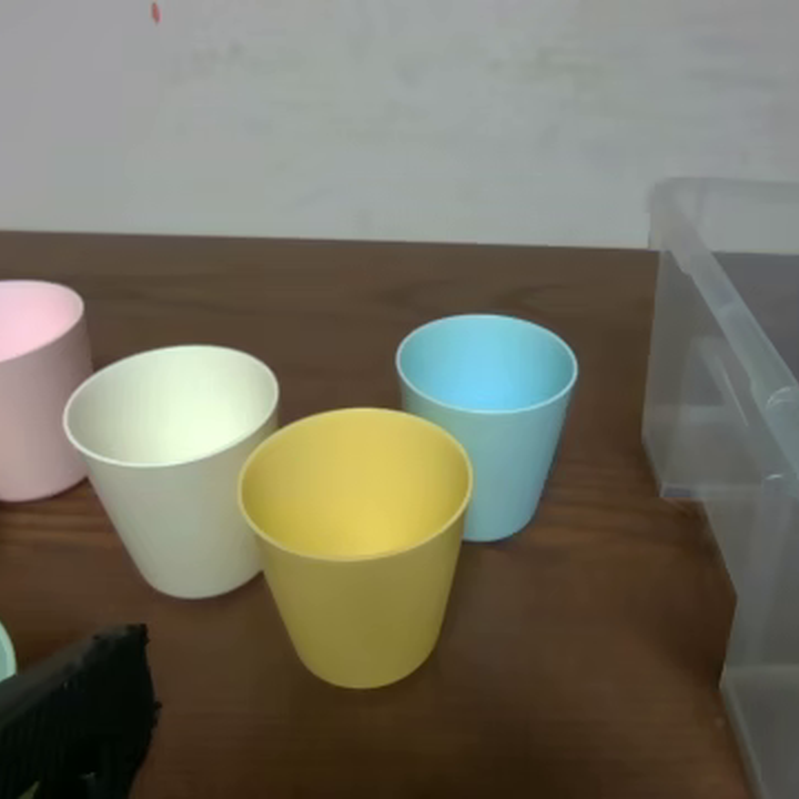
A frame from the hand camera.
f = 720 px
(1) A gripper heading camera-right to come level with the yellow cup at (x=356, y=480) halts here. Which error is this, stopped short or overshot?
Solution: overshot
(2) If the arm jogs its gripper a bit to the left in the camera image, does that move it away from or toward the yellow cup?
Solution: toward
